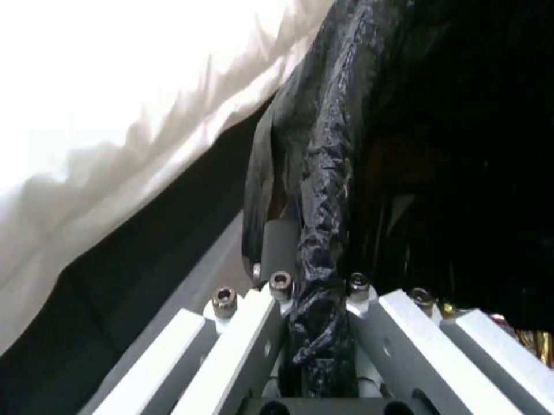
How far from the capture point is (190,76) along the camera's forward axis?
31.1 centimetres

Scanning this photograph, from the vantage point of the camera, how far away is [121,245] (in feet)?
1.012

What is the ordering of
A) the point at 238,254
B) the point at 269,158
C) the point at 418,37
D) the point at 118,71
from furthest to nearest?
the point at 238,254 > the point at 118,71 > the point at 269,158 > the point at 418,37

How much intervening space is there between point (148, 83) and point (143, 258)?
0.152 metres

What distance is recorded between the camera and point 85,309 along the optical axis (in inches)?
11.00

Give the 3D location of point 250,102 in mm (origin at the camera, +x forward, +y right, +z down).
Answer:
(416, -42, -118)

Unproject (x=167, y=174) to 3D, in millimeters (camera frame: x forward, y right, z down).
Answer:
(307, -121, -29)

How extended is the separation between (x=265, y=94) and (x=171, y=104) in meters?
0.194

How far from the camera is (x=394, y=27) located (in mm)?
113

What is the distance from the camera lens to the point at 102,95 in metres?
0.233

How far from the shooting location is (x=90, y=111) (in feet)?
0.734

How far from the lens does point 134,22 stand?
0.264m

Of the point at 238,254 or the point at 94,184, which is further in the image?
the point at 238,254

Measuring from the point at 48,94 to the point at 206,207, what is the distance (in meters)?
0.232

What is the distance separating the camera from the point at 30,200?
7.54 inches

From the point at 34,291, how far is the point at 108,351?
10.7 centimetres

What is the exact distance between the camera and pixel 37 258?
21.2 centimetres

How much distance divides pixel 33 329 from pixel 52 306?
0.058 feet

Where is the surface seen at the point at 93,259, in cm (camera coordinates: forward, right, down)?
(28.5, -18.7, 3.8)

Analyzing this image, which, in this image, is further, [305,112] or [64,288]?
[64,288]

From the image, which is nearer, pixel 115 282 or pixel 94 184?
pixel 94 184

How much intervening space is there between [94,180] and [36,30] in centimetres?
8.6

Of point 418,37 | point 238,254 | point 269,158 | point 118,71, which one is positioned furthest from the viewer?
point 238,254
